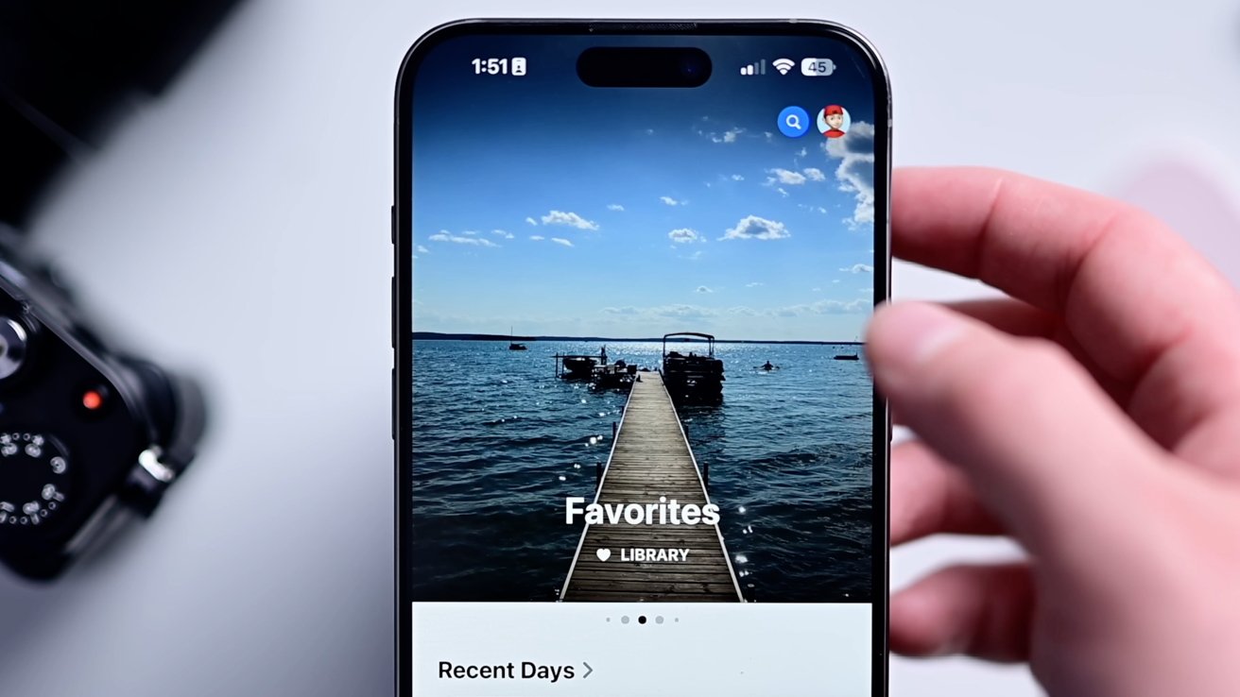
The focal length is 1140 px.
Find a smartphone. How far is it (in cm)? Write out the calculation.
Location: (641, 363)
Endpoints: (641, 25), (641, 695)
Size in pixels = 695 - 25 = 670 px
Real size: about 10.4 cm
Depth = focal length * real size / size in pixels = 1140 * 10.4 / 670 = 17.7 cm
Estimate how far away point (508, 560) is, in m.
0.179
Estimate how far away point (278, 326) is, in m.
0.207
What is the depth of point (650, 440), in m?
0.179
